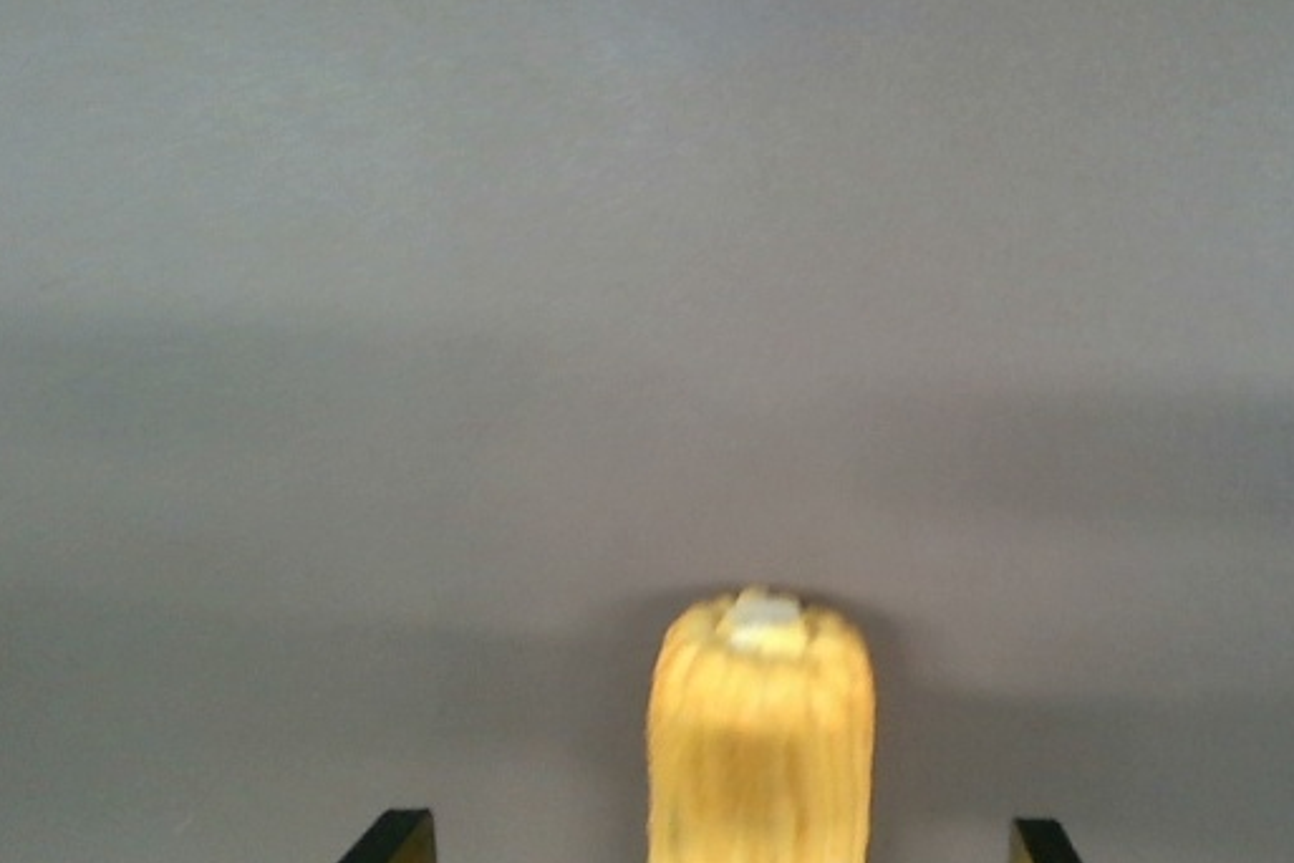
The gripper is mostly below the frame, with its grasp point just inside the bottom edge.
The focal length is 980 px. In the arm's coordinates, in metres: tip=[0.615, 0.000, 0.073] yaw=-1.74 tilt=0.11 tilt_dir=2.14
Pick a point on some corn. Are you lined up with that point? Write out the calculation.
Corn: pixel (765, 680)
Where the gripper would land: (756, 737)
Error right in the picture ≈ 0.002 m
Error up in the picture ≈ 0.012 m
Picture right, in the arm's axes = (cos(yaw), sin(yaw)) = (cos(-1.74), sin(-1.74)) = (-0.168, -0.986)
Picture up, in the arm's axes = (-sin(yaw), cos(yaw)) = (0.986, -0.168)
Move = error right × picture right + error up × picture up = 0.002 × (-0.168, -0.986) + 0.012 × (0.986, -0.168) = (0.011, -0.004) m
Goal = tip + move = (0.615, 0.000) + (0.011, -0.004) = (0.626, -0.004) m
Length of the move = √(0.011² + (-0.004)²) = 0.012 m
Lined up (within 0.02 m)? 0.012 < 0.02, so yes
